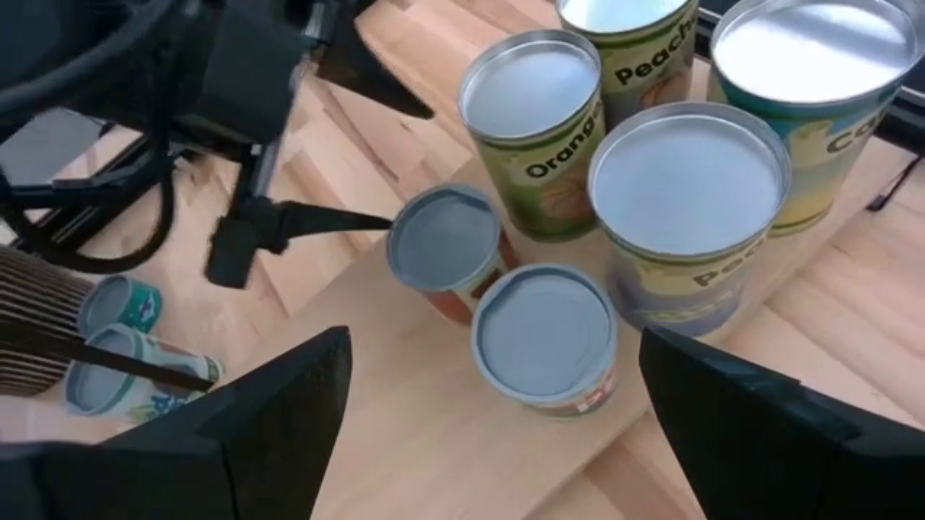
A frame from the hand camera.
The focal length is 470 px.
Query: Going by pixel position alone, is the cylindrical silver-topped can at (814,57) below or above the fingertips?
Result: above
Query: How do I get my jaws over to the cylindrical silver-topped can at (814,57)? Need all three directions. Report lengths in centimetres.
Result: 12.6 right, 6.7 up and 9.8 forward
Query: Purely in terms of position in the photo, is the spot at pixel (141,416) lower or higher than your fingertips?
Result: lower
